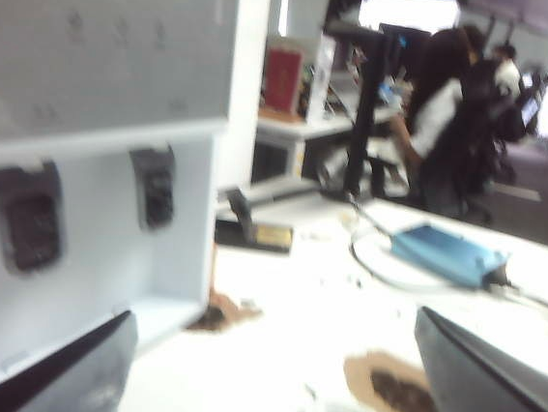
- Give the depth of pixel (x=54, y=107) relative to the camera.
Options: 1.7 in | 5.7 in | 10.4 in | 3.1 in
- 10.4 in
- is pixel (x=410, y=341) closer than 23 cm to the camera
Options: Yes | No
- No
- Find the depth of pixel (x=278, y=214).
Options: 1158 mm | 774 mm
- 774 mm
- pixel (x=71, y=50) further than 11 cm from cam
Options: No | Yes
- Yes
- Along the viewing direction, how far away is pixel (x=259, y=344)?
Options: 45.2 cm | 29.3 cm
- 45.2 cm
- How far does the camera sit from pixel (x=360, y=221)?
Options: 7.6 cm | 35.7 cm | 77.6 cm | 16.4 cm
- 77.6 cm
